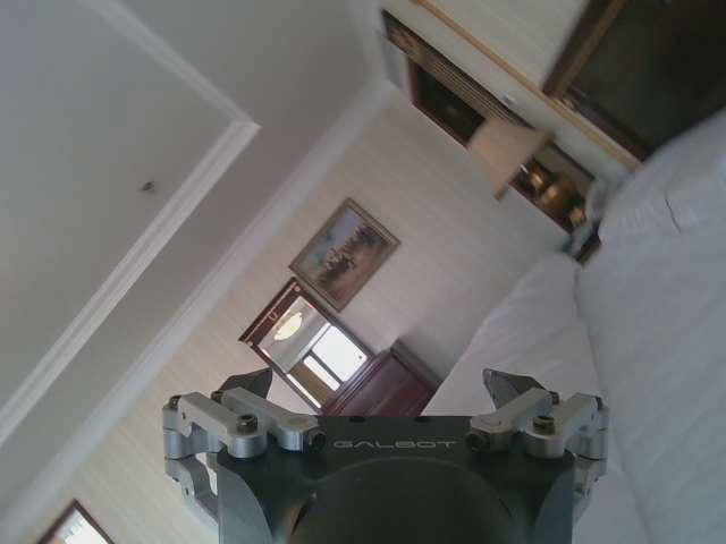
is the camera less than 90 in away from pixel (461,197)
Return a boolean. False
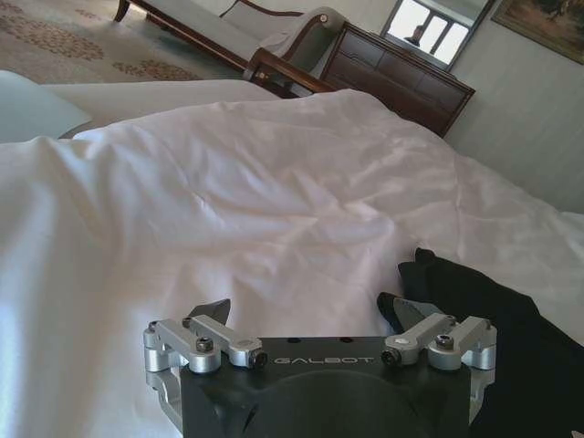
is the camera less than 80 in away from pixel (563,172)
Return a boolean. False
